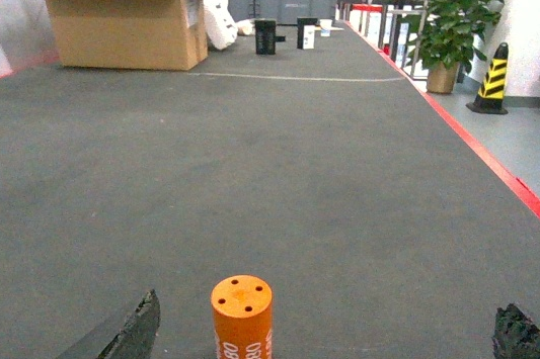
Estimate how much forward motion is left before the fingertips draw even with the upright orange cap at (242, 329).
13.0 cm
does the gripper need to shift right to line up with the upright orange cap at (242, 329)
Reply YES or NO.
NO
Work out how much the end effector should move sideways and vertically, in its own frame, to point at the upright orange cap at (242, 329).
left: 3.5 cm, down: 14.8 cm
